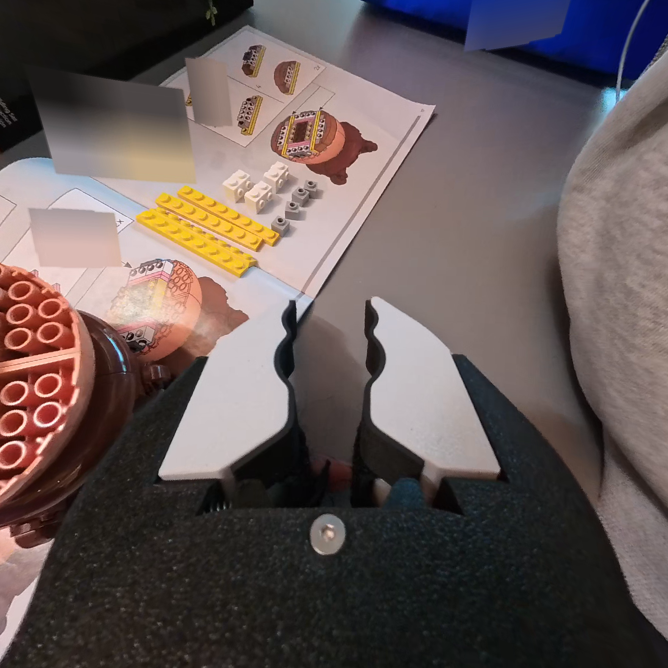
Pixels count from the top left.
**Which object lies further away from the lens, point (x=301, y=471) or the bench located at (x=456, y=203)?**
bench located at (x=456, y=203)

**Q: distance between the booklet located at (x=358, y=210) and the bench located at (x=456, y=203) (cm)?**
7.1

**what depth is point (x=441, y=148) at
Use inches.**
8.9

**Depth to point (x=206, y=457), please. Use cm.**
6.7

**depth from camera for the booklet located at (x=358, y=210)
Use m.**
0.193

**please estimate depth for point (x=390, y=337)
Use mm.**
101

